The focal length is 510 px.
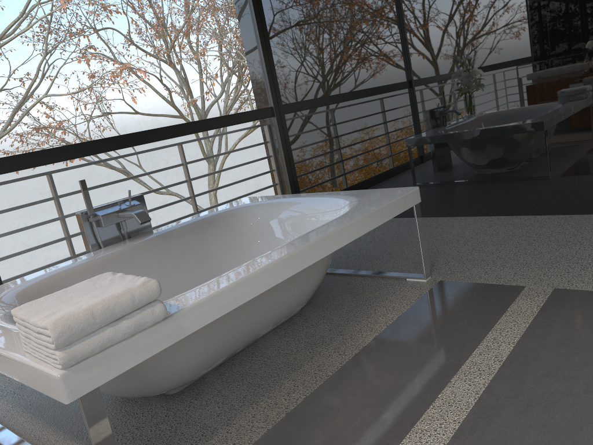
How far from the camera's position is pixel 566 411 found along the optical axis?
4.98ft

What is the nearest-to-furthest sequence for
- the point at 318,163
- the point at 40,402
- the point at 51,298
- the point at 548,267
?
the point at 51,298, the point at 40,402, the point at 548,267, the point at 318,163

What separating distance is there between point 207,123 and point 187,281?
1.65 meters

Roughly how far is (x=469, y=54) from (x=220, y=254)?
2129 mm

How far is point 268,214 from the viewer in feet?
10.3

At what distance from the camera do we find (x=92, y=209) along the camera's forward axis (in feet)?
8.98

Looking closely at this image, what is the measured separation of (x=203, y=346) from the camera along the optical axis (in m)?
1.95

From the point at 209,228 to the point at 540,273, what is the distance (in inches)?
71.3

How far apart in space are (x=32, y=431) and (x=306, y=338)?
117cm

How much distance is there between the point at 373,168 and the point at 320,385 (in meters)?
2.55

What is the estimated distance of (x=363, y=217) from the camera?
2.28 m

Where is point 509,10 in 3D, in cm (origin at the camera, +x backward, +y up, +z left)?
(-324, 131, -134)

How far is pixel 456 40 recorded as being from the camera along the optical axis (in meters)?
3.50

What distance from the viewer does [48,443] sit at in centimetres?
192

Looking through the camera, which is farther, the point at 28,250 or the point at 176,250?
the point at 28,250

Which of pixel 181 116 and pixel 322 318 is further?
pixel 181 116

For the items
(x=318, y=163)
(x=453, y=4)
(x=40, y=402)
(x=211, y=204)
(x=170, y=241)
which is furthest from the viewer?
(x=211, y=204)

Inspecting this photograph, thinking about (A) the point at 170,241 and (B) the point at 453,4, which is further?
(B) the point at 453,4

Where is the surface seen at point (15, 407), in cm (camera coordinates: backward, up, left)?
(-226, -84, 124)

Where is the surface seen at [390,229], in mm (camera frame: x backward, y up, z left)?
(-3903, -90, -715)

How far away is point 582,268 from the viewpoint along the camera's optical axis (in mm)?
2489

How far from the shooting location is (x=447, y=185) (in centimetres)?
384

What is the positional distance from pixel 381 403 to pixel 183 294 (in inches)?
30.1
